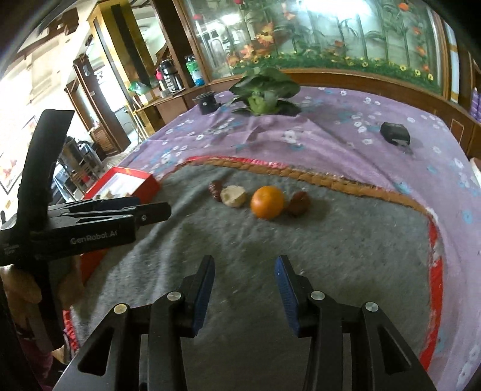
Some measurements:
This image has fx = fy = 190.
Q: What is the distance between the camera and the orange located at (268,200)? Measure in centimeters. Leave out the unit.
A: 17.7
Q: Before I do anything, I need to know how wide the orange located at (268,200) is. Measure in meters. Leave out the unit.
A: 0.033
